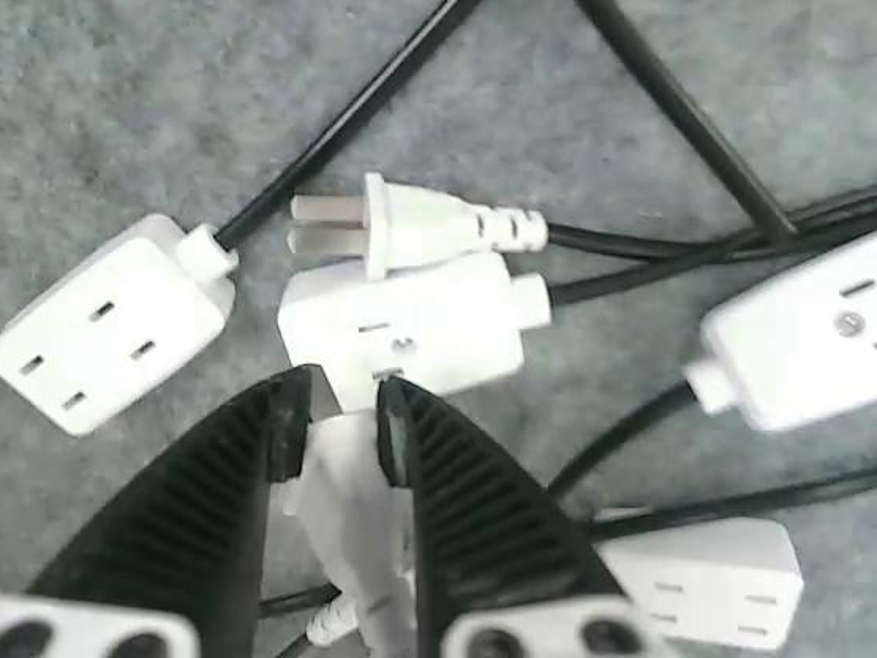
Prompt: I'm curious how long the white three-slot socket at x=111, y=317 is. Use cm.
Response: 5.4

Prompt: Find the true width of the white three-slot socket at x=111, y=317. Use cm.
Response: 3.0

Prompt: the depth at the white outlet socket at x=403, y=328 in cm?
Response: 15.1

